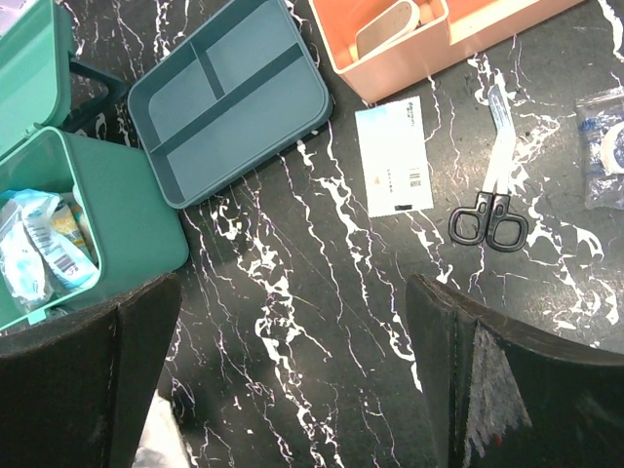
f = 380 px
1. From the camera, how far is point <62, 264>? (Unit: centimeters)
about 42.8 centimeters
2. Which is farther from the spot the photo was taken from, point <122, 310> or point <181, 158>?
point <181, 158>
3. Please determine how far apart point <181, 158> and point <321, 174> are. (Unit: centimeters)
about 17.5 centimeters
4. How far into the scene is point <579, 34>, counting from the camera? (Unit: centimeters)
about 29.4 centimeters
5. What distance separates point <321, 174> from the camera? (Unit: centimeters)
about 38.3 centimeters
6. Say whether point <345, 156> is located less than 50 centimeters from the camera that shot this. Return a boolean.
true
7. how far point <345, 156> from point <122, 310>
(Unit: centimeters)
about 30.0 centimeters
